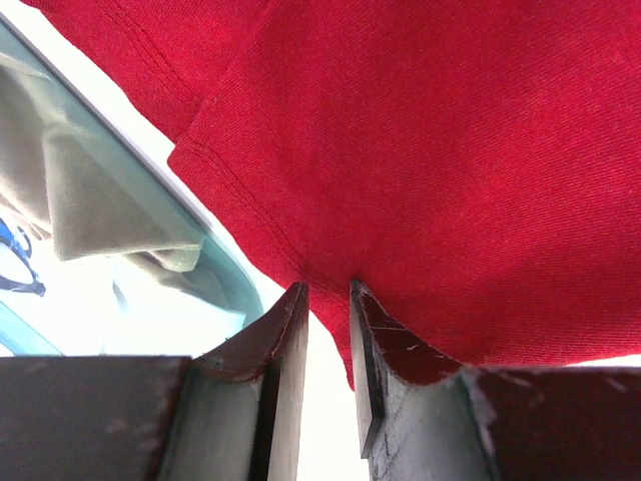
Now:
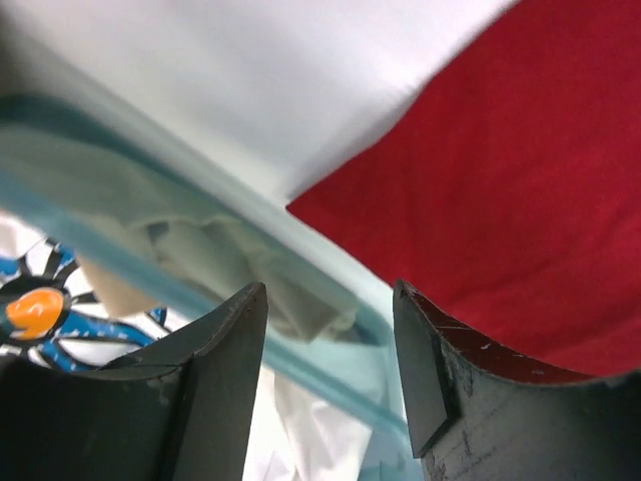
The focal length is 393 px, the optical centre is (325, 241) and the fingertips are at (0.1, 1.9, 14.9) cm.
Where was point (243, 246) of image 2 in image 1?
[41, 109]
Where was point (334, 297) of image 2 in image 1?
[166, 213]
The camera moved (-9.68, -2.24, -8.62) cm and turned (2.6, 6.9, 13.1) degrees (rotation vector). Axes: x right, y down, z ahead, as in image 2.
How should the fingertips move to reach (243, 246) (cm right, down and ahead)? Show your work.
Same point in image 1: (41, 109)
Lens distortion: small
With the camera's turn undone = (41, 109) rotated by (-2.6, -6.9, -13.1) degrees = (-58, 195)
Parallax in x = -58 − 243 = -301 px
Pixels from centre = -58 − 325 = -383 px
Depth = (focal length × move right − pixels from centre × move ahead) ÷ parallax = (393 × (-9.68) − (-383) × (-8.62)) ÷ (-301) = (-3804.24 − 3301.46) ÷ (-301) = -7105.7 ÷ (-301) = 23.6 cm
Right of the camera = (x − centre x) × depth ÷ focal length = (243 − 325) × 23.6 ÷ 393 = -4.9 cm
Down from the camera = (y − centre y) × depth ÷ focal length = (246 − 241) × 23.6 ÷ 393 = 0.3 cm
From the fingertips = (right, down, depth) − fingertips = (-4.9, 0.3, 23.6) − (0.1, 1.9, 14.9) = (-5.0, -1.6, 8.7) cm
Between the fingers? no
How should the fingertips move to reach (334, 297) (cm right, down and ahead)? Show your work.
Same point in image 1: (166, 213)
Lens distortion: small
With the camera's turn undone = (166, 213) rotated by (-2.6, -6.9, -13.1) degrees = (108, 274)
Parallax in x = 108 − 334 = -226 px
Pixels from centre = 108 − 325 = -217 px
Depth = (focal length × move right − pixels from centre × move ahead) ÷ parallax = (393 × (-9.68) − (-217) × (-8.62)) ÷ (-226) = (-3804.24 − 1870.54) ÷ (-226) = -5674.78 ÷ (-226) = 25.1 cm
Right of the camera = (x − centre x) × depth ÷ focal length = (334 − 325) × 25.1 ÷ 393 = 0.6 cm
Down from the camera = (y − centre y) × depth ÷ focal length = (297 − 241) × 25.1 ÷ 393 = 3.6 cm
From the fingertips = (right, down, depth) − fingertips = (0.6, 3.6, 25.1) − (0.1, 1.9, 14.9) = (0.5, 1.7, 10.2) cm
Between the fingers? no
